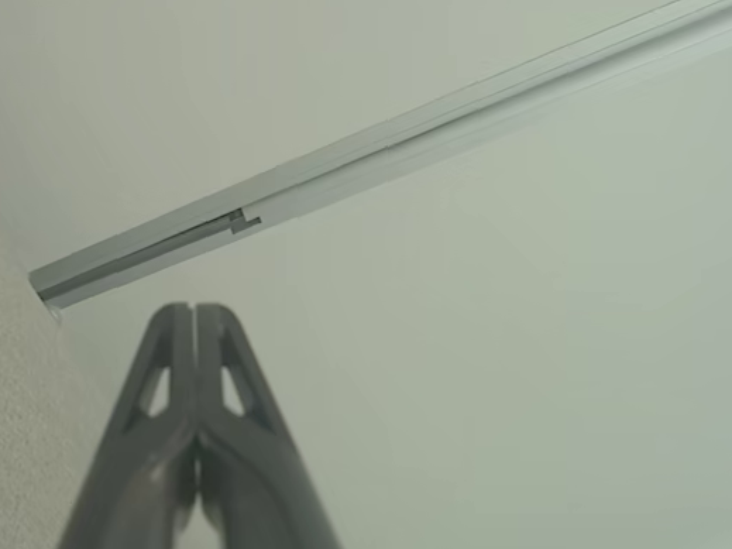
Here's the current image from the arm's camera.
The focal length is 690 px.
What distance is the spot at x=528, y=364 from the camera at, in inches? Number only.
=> 38.1
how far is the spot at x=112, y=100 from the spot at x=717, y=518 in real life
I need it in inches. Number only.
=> 45.6
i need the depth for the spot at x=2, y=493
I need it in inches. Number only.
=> 10.7
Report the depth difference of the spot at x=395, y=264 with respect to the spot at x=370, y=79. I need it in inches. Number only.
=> 5.0
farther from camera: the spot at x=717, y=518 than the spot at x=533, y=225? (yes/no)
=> yes
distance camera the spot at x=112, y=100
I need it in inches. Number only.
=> 25.3
